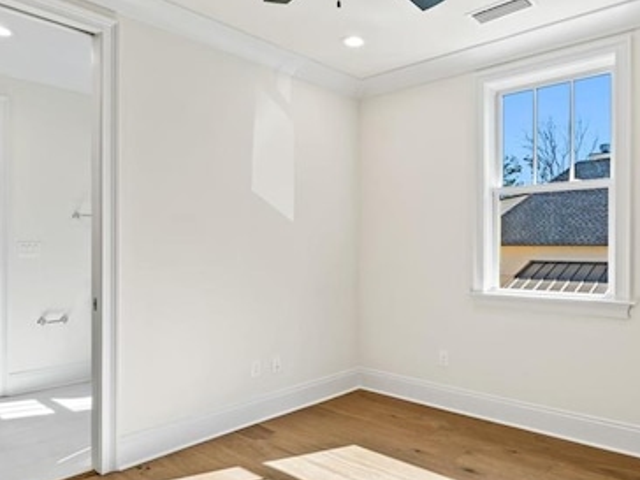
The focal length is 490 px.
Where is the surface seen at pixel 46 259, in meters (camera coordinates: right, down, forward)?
(-2.43, 0.17, 4.66)

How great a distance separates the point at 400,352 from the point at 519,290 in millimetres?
1162

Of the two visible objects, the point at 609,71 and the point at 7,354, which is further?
the point at 7,354

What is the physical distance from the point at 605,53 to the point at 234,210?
2658 millimetres

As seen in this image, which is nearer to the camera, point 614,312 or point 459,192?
point 614,312

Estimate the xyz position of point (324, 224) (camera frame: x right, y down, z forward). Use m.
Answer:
(0.06, -0.13, 4.15)

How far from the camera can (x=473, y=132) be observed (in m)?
3.63

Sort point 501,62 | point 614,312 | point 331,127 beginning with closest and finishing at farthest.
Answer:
point 614,312, point 501,62, point 331,127

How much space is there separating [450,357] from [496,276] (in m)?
0.72

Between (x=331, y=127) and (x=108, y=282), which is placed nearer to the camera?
(x=108, y=282)

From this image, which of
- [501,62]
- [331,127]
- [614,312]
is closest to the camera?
[614,312]

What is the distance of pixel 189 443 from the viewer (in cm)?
321

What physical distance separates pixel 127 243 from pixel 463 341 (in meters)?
2.45

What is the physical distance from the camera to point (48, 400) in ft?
14.0

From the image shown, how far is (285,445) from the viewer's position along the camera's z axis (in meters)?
3.18

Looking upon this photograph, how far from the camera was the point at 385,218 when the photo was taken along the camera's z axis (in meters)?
4.23

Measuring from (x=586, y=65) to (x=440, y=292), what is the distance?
1919 mm

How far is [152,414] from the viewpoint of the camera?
10.1 ft

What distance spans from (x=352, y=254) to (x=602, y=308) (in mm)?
2094

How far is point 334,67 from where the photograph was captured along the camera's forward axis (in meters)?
3.96

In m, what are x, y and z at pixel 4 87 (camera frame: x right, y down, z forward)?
(-2.67, -1.31, 4.48)

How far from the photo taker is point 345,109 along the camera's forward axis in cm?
433

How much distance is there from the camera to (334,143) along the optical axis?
4225 mm
